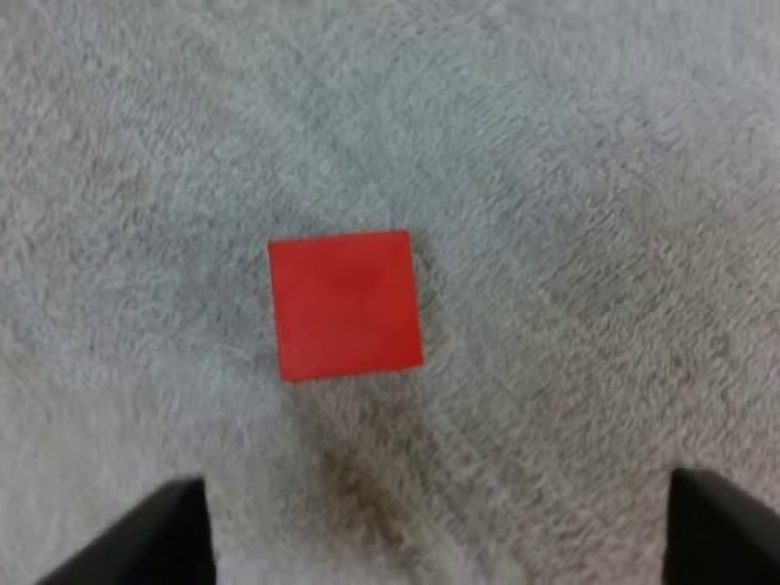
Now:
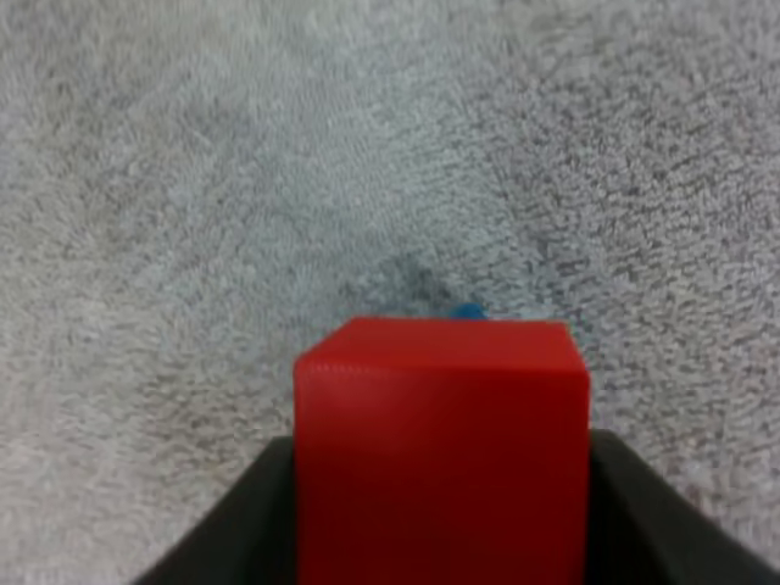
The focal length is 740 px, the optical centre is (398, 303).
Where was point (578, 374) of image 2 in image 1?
on the gripper
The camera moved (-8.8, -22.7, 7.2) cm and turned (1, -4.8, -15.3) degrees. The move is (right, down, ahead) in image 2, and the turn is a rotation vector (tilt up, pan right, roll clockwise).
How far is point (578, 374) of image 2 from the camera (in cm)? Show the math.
In image 1: it moves with the camera, so can't triangulate
Estimated depth ≈ 9.5 cm
